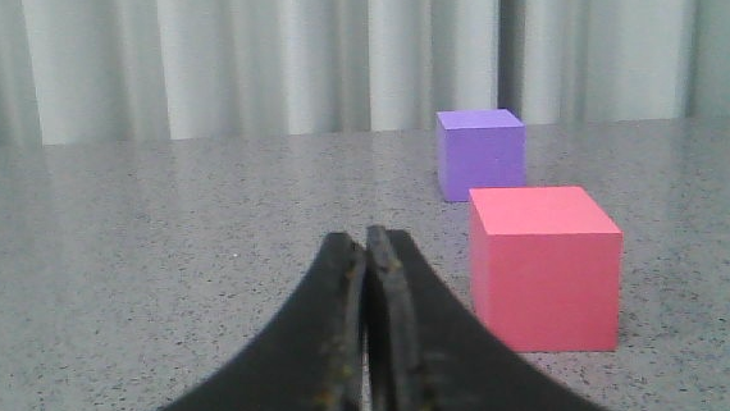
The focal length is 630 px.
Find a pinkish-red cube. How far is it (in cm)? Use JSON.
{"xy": [546, 247], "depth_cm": 28.6}
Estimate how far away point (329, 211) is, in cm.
48.5
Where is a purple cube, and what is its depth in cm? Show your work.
Pixel: (480, 142)
Edge pixels: (439, 156), (524, 153)
Size in the image = sqrt((524 - 439)^2 + (156 - 153)^2) = 85 px
Real size: about 6.6 cm
Depth = focal length * real size / size in the image = 630 * 6.6 / 85 = 48.9 cm
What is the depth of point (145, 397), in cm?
28.0
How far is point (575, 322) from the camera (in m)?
0.296
